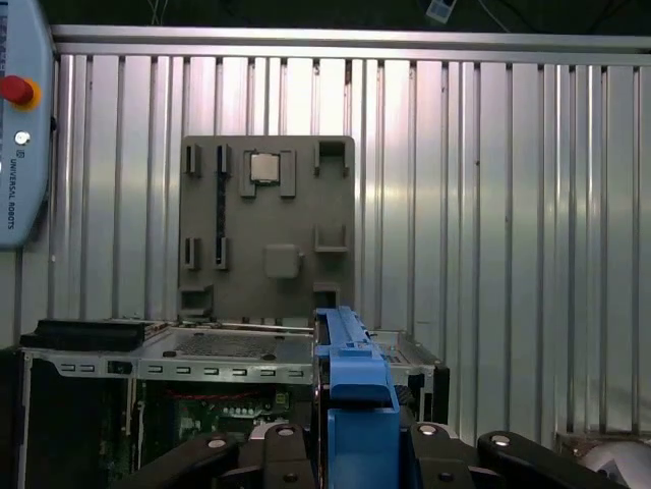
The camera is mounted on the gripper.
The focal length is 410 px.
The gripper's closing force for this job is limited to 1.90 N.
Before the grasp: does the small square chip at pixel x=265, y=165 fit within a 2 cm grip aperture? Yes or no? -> No.
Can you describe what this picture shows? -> A robot gripper holds a blue part in front of an open computer case, with a grey fixture plate on a ribbed metal surface behind it.
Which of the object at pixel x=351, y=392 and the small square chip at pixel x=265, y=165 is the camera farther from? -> The small square chip.
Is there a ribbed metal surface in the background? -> Yes, a ribbed silver metal surface fills much of the background.
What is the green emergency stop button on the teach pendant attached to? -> The button is red, not green.
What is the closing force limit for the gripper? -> The closing force limit is 1.90 N.
